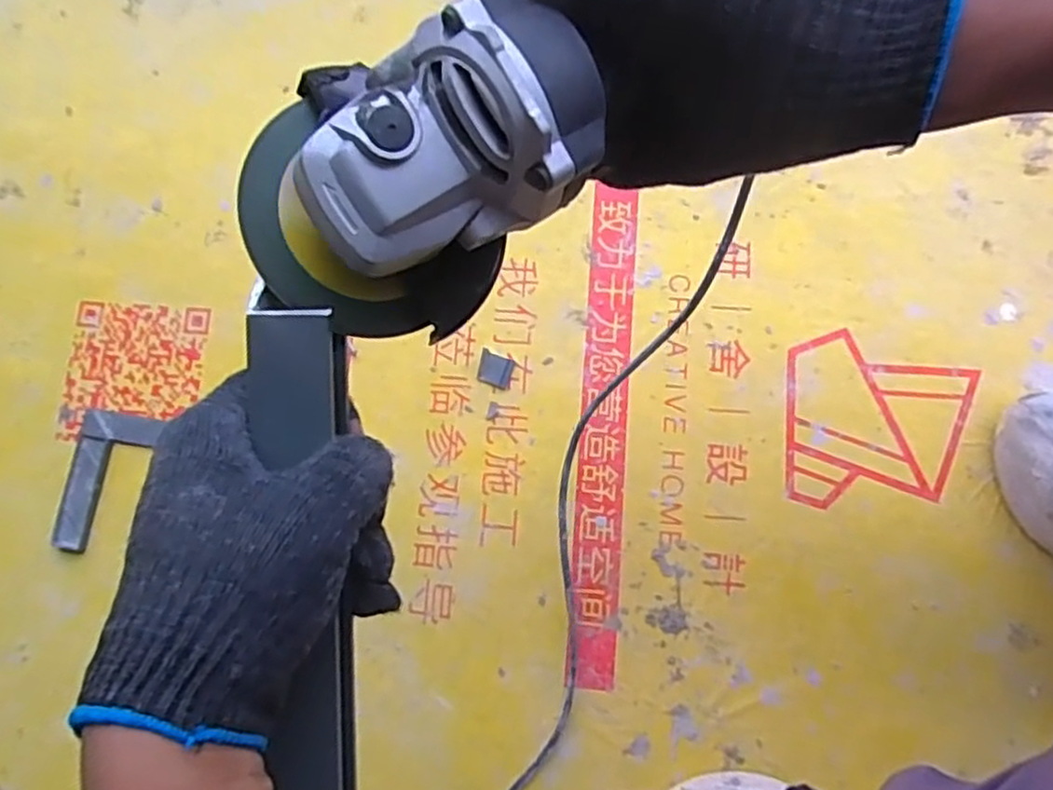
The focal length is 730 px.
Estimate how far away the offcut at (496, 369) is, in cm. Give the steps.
Edge pixels: (479, 364), (512, 374)
Real span ≈ 3.5 cm
Apparent span = sqrt((512 - 479)^2 + (374 - 364)^2) = 34 px
Depth = focal length * real span / apparent span = 730 * 3.5 / 34 = 75.1 cm
